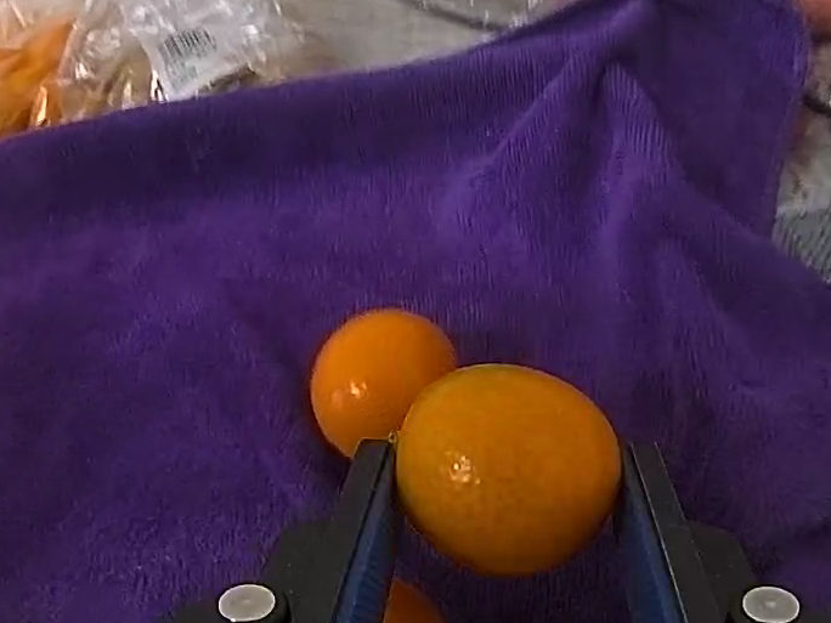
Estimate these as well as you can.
How far back from the lens is the large orange located at (510, 463), in mm? Answer in JSON.
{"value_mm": 101}

Width of the large orange located at (510, 463) please. Give it in mm. Answer in JSON.
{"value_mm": 33}

